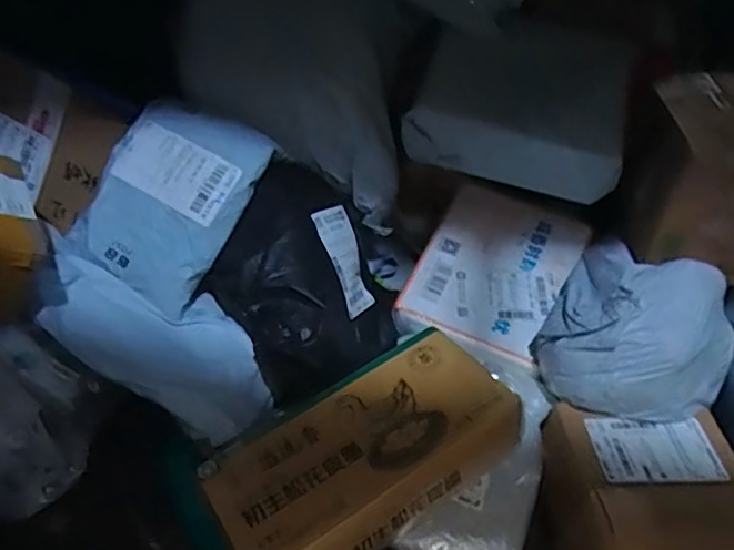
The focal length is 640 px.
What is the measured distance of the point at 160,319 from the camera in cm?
69.3

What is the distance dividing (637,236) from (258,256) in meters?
0.425

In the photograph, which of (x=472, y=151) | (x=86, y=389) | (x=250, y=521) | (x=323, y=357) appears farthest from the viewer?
(x=472, y=151)

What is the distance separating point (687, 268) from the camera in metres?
0.669

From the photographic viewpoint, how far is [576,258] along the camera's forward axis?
2.653 ft

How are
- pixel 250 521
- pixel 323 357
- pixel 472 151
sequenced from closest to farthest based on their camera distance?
pixel 250 521
pixel 323 357
pixel 472 151

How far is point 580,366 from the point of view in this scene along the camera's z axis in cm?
66.3

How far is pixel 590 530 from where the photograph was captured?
0.584 metres

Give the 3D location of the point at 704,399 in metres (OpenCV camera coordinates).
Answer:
(0.361, 0.134, 0.686)

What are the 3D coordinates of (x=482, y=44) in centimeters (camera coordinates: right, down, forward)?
(13.4, -26.8, 74.6)

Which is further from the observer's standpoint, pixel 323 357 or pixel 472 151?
pixel 472 151

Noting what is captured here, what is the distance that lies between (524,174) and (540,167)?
0.019m

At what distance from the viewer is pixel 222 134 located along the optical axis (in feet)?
2.368

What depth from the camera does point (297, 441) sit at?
23.60 inches

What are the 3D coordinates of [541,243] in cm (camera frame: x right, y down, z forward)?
(22.4, -4.1, 82.5)

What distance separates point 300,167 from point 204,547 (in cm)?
41.3

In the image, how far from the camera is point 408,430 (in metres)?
0.591

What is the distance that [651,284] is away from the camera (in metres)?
0.658

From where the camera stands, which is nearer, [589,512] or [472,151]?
[589,512]

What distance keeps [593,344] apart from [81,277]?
0.533m

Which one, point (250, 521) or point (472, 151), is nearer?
point (250, 521)

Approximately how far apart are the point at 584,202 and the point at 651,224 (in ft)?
0.269

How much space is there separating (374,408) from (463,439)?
0.091 m
